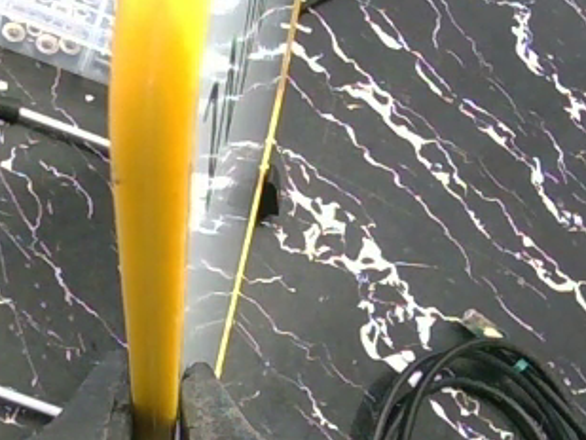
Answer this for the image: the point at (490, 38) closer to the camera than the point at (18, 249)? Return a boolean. False
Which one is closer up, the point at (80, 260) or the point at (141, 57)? The point at (141, 57)
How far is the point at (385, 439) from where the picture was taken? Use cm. About 43.0 cm
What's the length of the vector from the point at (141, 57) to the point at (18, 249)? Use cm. About 36.0 cm
